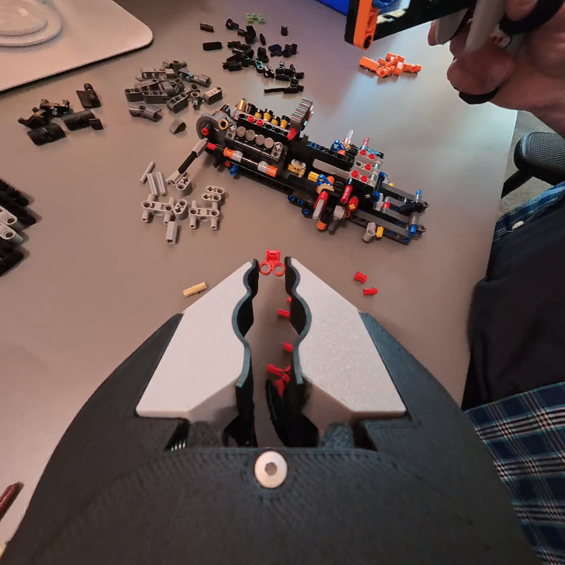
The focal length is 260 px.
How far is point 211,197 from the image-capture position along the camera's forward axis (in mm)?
211

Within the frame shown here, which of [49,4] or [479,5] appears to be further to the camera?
[49,4]

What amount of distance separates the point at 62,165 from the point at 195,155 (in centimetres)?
10.7

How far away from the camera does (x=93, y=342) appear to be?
6.09 inches

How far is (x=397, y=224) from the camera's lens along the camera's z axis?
0.778 feet

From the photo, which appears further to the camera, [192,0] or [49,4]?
[192,0]

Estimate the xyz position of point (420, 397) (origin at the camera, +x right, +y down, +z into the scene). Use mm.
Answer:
(35, 29, 67)

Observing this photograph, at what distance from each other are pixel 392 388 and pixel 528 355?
0.166m

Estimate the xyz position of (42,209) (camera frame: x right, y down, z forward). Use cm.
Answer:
(-17.7, -5.3, 18.5)

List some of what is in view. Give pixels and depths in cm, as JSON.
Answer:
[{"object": "long part-built model", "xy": [308, 167], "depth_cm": 23.9}]

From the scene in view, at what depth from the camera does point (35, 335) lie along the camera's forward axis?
0.150 metres

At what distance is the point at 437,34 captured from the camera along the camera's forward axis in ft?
0.672

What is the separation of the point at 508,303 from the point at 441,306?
0.138 ft

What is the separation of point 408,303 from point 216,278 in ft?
0.498

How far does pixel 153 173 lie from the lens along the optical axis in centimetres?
21.9

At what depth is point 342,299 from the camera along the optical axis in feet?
0.335

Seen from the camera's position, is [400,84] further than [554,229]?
Yes

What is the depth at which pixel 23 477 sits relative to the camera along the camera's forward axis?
122 millimetres
